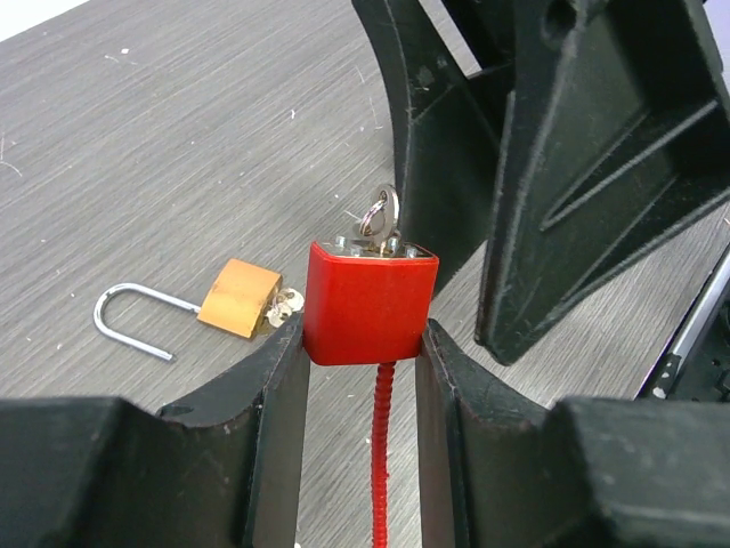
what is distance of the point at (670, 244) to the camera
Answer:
Depth: 39.7 cm.
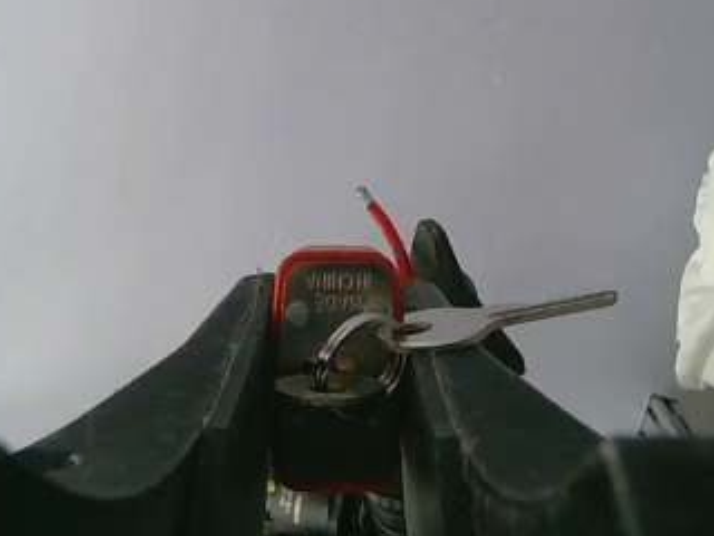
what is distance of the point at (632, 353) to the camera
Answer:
Depth: 94.3 cm.
